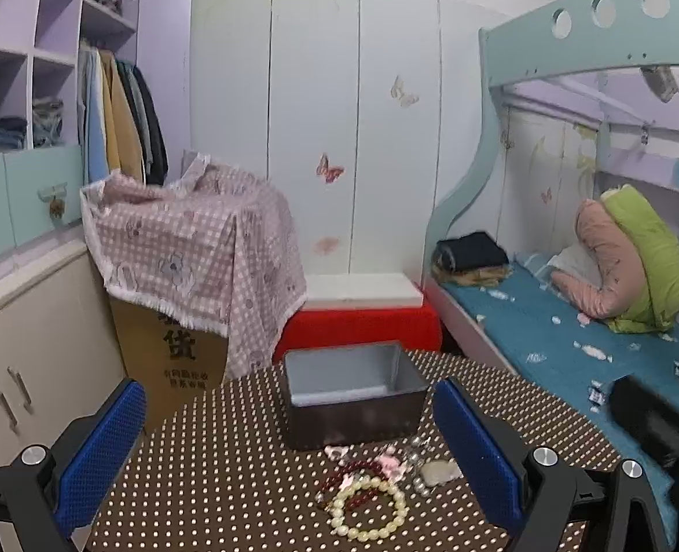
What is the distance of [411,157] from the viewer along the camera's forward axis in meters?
1.628

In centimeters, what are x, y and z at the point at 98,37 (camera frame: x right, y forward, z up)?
(-101.6, 104.8, 107.5)

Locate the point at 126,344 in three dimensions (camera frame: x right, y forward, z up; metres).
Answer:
(-0.672, 0.981, -0.221)

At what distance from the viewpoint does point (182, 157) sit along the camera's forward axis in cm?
140.5

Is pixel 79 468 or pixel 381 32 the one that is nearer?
pixel 79 468

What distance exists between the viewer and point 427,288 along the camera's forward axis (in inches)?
70.13

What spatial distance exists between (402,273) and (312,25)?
1.289 meters

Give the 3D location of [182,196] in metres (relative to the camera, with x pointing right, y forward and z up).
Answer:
(-0.585, 1.232, 0.305)

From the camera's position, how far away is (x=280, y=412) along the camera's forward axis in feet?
1.311

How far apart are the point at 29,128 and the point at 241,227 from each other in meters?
0.667

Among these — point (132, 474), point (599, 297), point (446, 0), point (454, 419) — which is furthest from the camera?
point (446, 0)

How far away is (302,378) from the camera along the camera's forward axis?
0.421m

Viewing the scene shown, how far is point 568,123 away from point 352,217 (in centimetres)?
142.1

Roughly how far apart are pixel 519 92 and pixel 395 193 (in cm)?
89.6

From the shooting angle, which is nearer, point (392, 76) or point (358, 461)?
point (358, 461)

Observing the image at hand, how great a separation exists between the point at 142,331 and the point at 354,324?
2.717 ft

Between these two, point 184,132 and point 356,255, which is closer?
point 184,132

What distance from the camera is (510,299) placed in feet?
4.733

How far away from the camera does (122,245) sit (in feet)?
2.791

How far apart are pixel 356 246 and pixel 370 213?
17.4 centimetres

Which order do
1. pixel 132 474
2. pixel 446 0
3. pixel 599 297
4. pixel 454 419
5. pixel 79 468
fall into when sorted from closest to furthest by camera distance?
pixel 79 468
pixel 454 419
pixel 132 474
pixel 599 297
pixel 446 0

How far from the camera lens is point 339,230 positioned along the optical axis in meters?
1.710

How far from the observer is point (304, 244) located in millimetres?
1707
